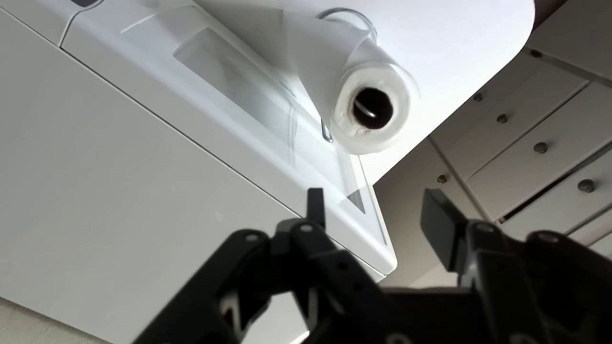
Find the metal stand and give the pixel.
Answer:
(366, 111)

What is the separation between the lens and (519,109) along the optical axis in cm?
107.3

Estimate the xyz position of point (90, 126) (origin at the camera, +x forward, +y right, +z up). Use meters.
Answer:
(0.332, -0.205, 0.045)

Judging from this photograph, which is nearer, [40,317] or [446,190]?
[40,317]

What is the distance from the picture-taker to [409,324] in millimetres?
75

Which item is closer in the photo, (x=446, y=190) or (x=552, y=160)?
(x=552, y=160)

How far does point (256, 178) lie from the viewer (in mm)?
371

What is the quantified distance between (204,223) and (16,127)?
197 mm

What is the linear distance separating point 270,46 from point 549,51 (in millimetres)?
1021

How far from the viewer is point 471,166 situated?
1.088m

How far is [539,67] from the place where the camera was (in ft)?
3.694

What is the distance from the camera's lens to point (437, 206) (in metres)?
0.149

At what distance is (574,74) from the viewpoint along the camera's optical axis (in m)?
0.999

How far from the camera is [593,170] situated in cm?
79.4

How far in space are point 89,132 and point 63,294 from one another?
0.246m

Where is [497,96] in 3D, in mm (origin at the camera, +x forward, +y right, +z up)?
(1183, 637, 259)

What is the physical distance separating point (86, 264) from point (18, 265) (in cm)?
7.8

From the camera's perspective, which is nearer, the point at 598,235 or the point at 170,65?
the point at 170,65
